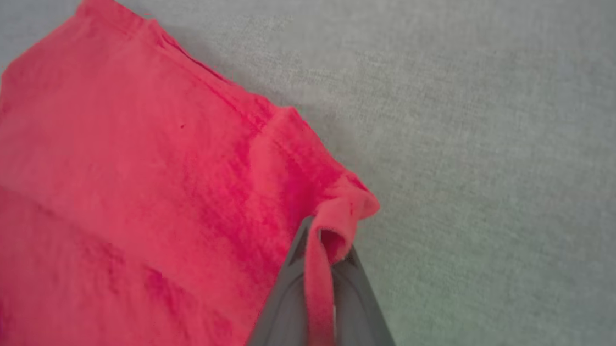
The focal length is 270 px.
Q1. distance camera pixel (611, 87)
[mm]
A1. It's 138 mm away.

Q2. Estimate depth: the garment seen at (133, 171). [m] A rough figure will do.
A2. That's 0.18 m.

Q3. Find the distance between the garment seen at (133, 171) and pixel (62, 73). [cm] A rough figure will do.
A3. Straight line: 12 cm.

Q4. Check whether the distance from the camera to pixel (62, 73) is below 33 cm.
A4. Yep.

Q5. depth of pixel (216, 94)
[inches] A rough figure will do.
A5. That's 7 in.

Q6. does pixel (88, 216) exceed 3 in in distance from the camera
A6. Yep.

